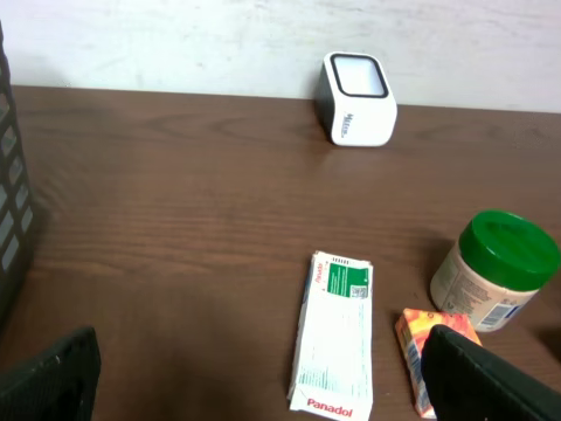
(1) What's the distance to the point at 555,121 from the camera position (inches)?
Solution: 27.8 in
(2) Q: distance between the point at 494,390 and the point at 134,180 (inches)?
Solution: 15.9 in
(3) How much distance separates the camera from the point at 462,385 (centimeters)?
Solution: 7.9 cm
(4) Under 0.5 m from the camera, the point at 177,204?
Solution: yep
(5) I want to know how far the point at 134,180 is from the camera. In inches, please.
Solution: 16.3 in
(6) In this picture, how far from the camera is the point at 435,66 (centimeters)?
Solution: 63.2 cm
